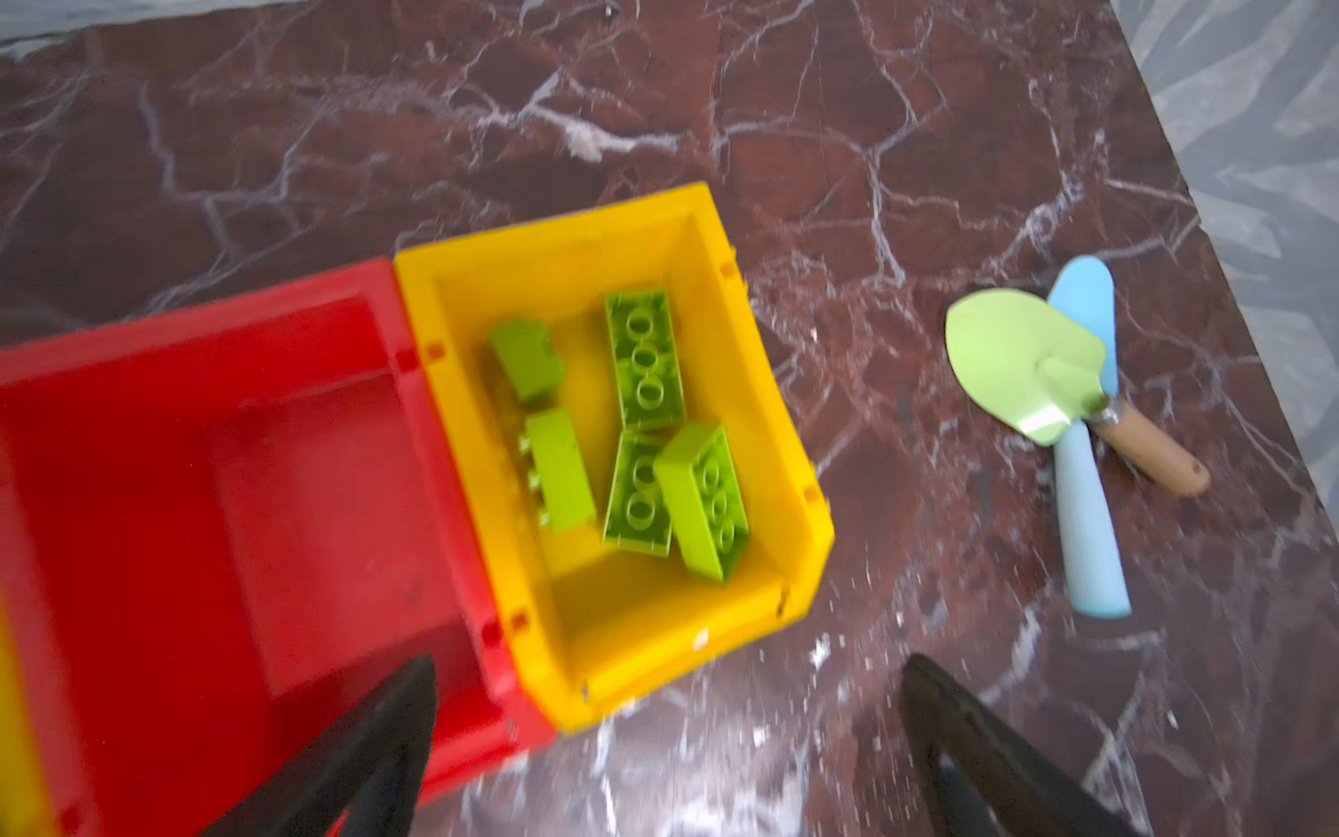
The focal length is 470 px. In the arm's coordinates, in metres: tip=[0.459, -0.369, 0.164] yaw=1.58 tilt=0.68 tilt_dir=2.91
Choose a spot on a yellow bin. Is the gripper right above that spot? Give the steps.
Yellow bin: pixel (611, 620)
Going straight down, the gripper lands at: (607, 584)
Offset right in the image ≈ 0.003 m
Offset up in the image ≈ -0.015 m
Image right, in the arm's axes = (cos(yaw), sin(yaw)) = (cos(1.58), sin(1.58)) = (-0.009, 1.000)
Image up, in the arm's axes = (-sin(yaw), cos(yaw)) = (-1.000, -0.009)
Move = offset right * image right + offset up * image up = 0.003 * (-0.009, 1.000) + (-0.015) * (-1.000, -0.009) = (0.015, 0.003) m
Goal = tip + move = (0.459, -0.369) + (0.015, 0.003) = (0.474, -0.366) m
Distance to move = sqrt(0.015^2 + 0.003^2) = 0.015 m
Lined up (within 0.02 m)? 0.015 < 0.02, so yes
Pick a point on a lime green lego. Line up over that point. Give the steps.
Lime green lego: pixel (694, 466)
Going straight down, the gripper lands at: (607, 584)
Offset right in the image ≈ 0.033 m
Offset up in the image ≈ 0.052 m
Image right, in the arm's axes = (cos(yaw), sin(yaw)) = (cos(1.58), sin(1.58)) = (-0.009, 1.000)
Image up, in the arm's axes = (-sin(yaw), cos(yaw)) = (-1.000, -0.009)
Move = offset right * image right + offset up * image up = 0.033 * (-0.009, 1.000) + 0.052 * (-1.000, -0.009) = (-0.052, 0.033) m
Goal = tip + move = (0.459, -0.369) + (-0.052, 0.033) = (0.407, -0.336) m
Distance to move = sqrt((-0.052)^2 + 0.033^2) = 0.062 m
Already lined up (within 0.02 m)? 0.062 >= 0.02, so no
